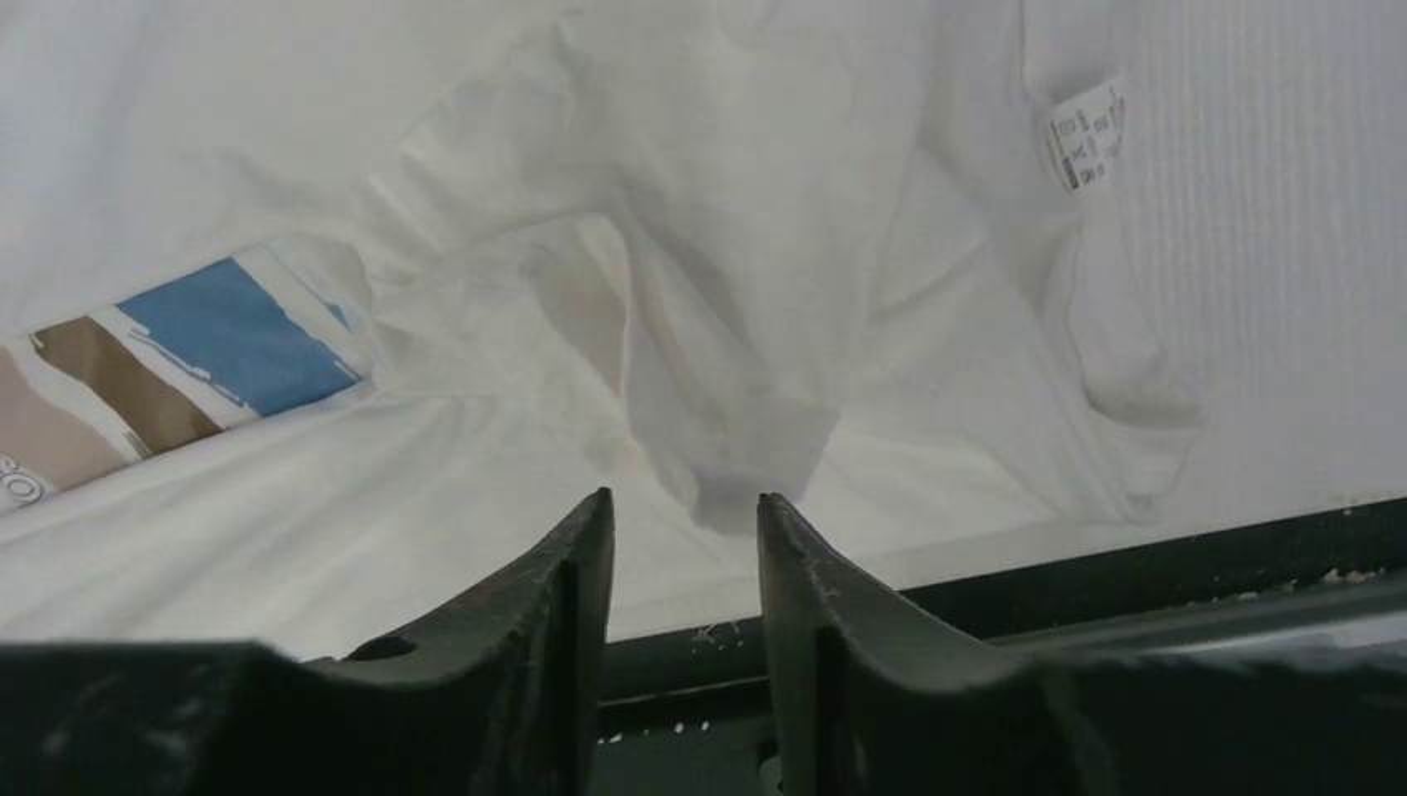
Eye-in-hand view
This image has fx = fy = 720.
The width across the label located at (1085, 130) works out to two centimetres.
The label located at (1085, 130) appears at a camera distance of nineteen centimetres.
